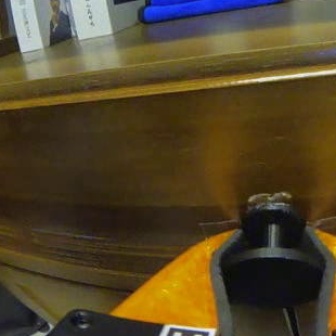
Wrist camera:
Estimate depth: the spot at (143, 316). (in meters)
The distance between the camera and the spot at (143, 316) comes out to 0.10 m.

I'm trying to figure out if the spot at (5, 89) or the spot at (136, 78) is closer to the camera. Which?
Comparing how far the spot at (5, 89) and the spot at (136, 78) are from the camera, the nearer is the spot at (136, 78).

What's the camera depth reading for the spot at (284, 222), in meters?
The spot at (284, 222) has a depth from the camera of 0.13 m.

